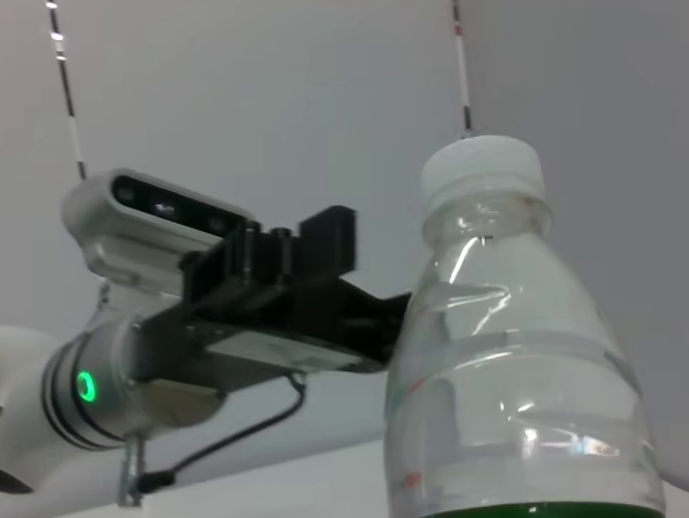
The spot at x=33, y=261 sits 0.771 meters from the camera.
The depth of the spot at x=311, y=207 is 0.858 meters.
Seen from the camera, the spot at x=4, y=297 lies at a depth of 0.766 meters.
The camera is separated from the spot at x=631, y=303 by 0.697 meters.
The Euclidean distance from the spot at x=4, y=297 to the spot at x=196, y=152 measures 0.224 meters.
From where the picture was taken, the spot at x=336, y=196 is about 0.865 meters away.
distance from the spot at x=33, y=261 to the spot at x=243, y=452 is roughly 0.282 meters
